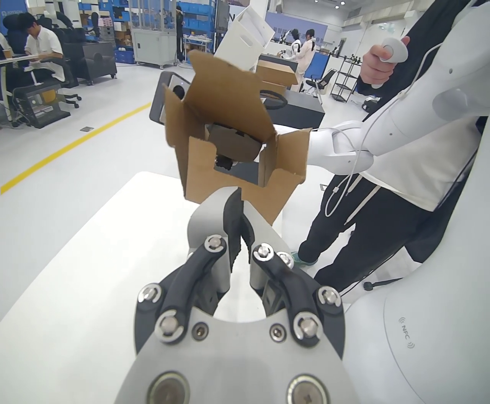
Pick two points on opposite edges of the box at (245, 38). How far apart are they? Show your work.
True span ≈ 20.8 cm
Edges: (228, 28), (263, 50)
Span in the image = √((263 - 228)² + (50 - 28)²) = 41 px
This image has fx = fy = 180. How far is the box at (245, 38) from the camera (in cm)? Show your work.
Depth = focal length × true span / span in the image = 180 × 20.8 / 41 = 91.3 cm
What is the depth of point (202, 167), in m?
0.150
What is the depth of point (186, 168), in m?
0.154
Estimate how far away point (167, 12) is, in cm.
445.6
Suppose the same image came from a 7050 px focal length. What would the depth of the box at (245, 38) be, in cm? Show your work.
Depth = focal length × true span / span in the image = 7050 × 20.8 / 41 = 3576.6 cm
